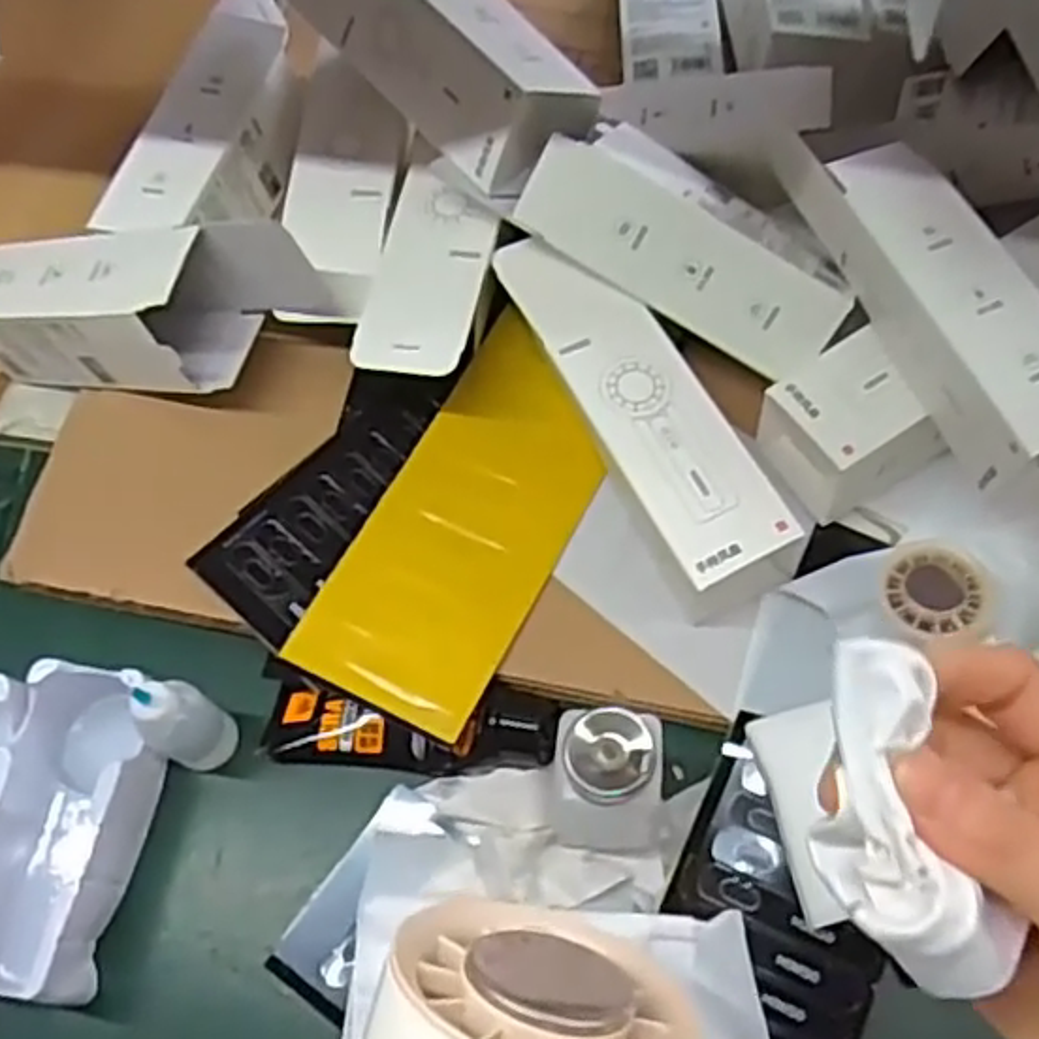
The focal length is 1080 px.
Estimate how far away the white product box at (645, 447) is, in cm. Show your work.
Opposite edges: (527, 239), (745, 603)
True size ≈ 23.9 cm
Apparent size = sqrt((745 - 527)^2 + (603 - 239)^2) = 424 px
Depth = focal length * true size / apparent size = 1080 * 23.9 / 424 = 60.9 cm
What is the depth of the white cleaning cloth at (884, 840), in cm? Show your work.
Opposite edges: (840, 641), (974, 999)
True size ≈ 8.6 cm
Apparent size = sqrt((974 - 840)^2 + (999 - 641)^2) = 382 px
Depth = focal length * true size / apparent size = 1080 * 8.6 / 382 = 24.3 cm
